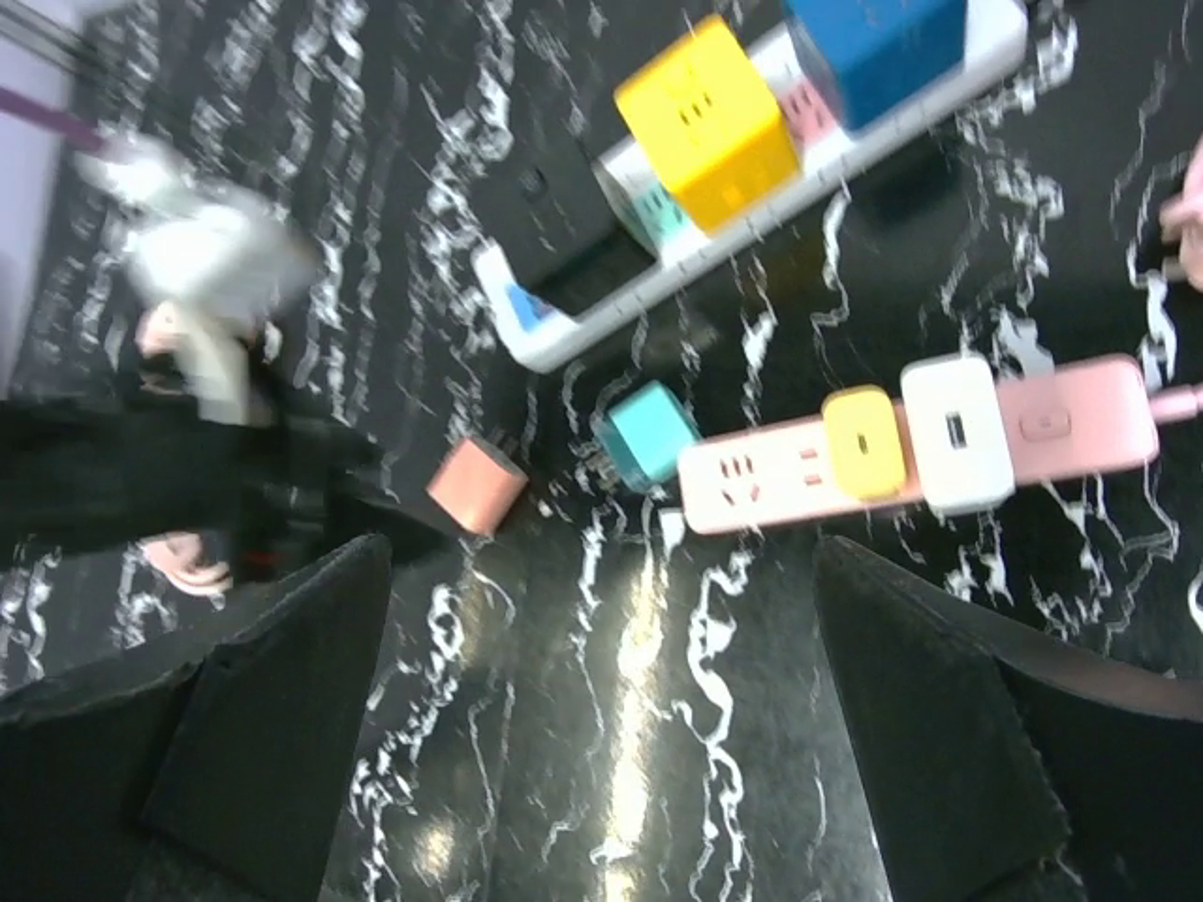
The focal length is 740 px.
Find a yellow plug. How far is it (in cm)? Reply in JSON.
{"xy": [858, 414], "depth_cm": 30.1}
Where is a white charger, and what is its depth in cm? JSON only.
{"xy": [950, 395], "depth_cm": 27.6}
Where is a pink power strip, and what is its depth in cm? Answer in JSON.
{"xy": [1079, 421], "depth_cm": 30.4}
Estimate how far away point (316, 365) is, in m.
0.532
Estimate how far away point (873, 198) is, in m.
0.380
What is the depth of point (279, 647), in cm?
10.1
